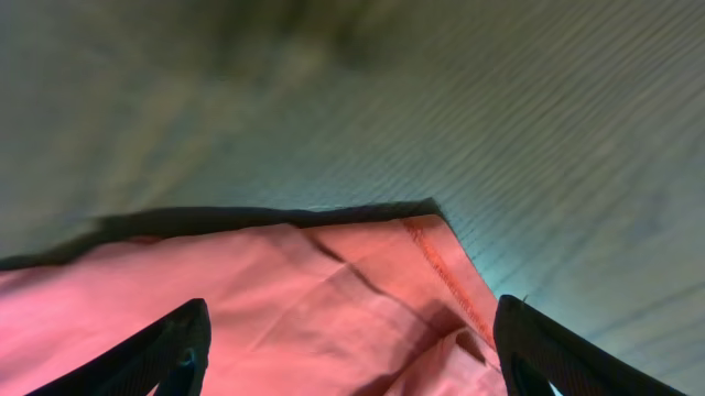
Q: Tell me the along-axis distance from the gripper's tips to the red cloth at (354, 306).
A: 84 millimeters.
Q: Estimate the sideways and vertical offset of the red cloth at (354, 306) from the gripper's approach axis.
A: Right by 2 millimeters, down by 68 millimeters.
